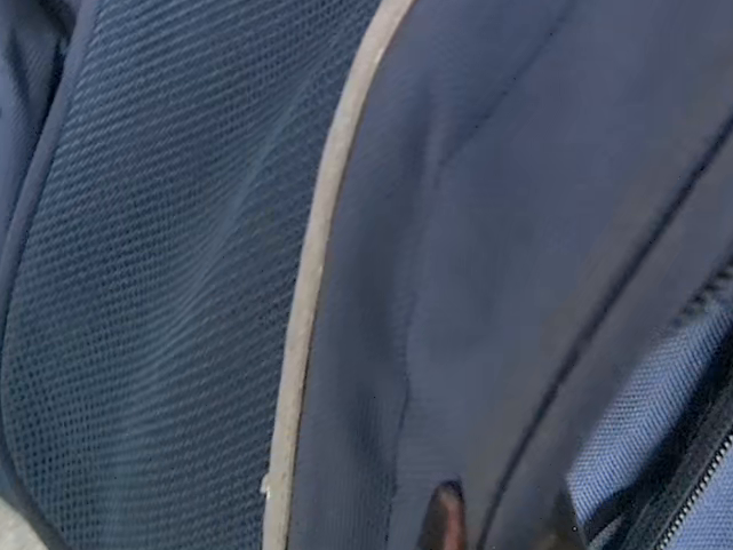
<question>Is distance camera to the point at 397,151 smaller than 2.6 inches?</question>
<answer>no</answer>
<question>Order the point at 124,364 and the point at 264,156 by distance to the camera: which is closest?</question>
<answer>the point at 264,156</answer>
<question>Quick one: the point at 33,89 nearer the lens than the point at 368,202?</question>
<answer>no</answer>
<question>Relative to the point at 189,121, how far back does the point at 5,124 sit? Don't use digits.</question>
<answer>two inches</answer>
<question>Give the 3D distance separating the point at 5,124 and the point at 397,151. Don't use digits.</question>
<answer>five inches</answer>
<question>Could you tell me how far apart the point at 368,202 and the point at 189,121 really are? Don't use digits.</question>
<answer>two inches</answer>
